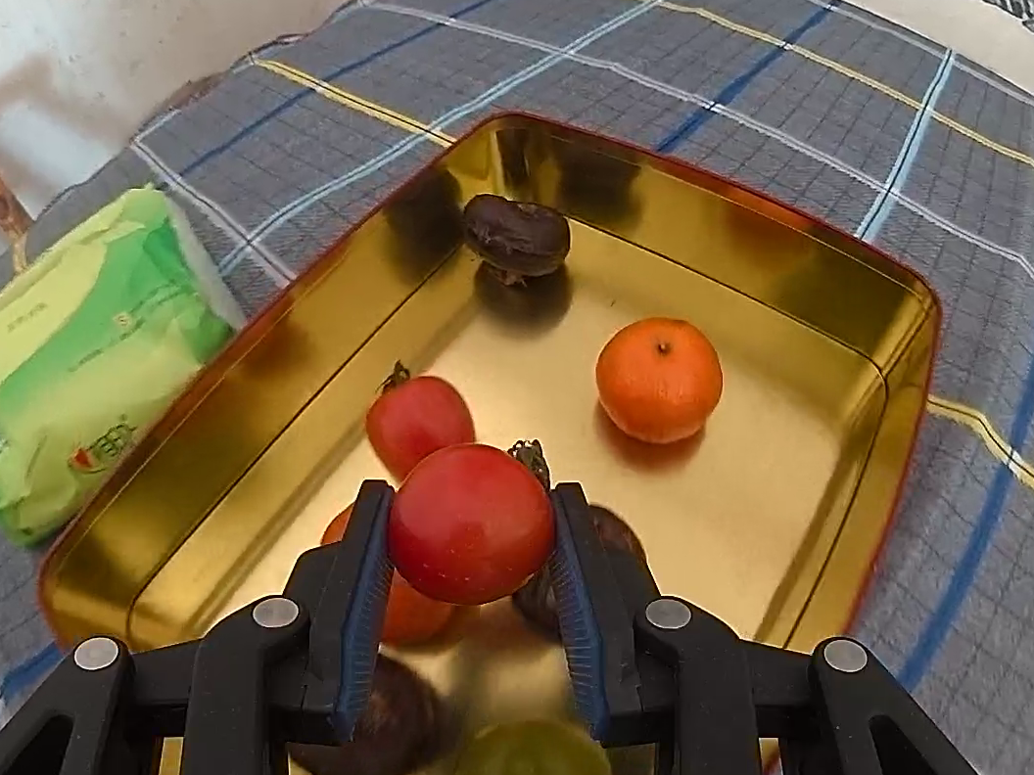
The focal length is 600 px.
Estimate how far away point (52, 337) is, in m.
0.175
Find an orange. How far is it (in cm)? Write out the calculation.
Position in the image: (658, 373)
Edge pixels: (659, 318), (659, 442)
Span in the image = 442 - 318 = 124 px
Real span ≈ 3.7 cm
Distance from the camera = focal length * real span / span in the image = 600 * 3.7 / 124 = 17.9 cm
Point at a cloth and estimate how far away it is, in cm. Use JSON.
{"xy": [723, 64], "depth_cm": 31.2}
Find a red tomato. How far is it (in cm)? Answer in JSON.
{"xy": [413, 616], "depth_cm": 14.4}
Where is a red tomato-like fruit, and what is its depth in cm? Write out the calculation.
Position in the image: (473, 515)
Edge pixels: (411, 583), (526, 468)
Span in the image = sqrt((526 - 411)^2 + (583 - 468)^2) = 163 px
Real span ≈ 3.0 cm
Distance from the camera = focal length * real span / span in the image = 600 * 3.0 / 163 = 11.0 cm
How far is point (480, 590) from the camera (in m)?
0.102
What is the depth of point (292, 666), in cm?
7.0
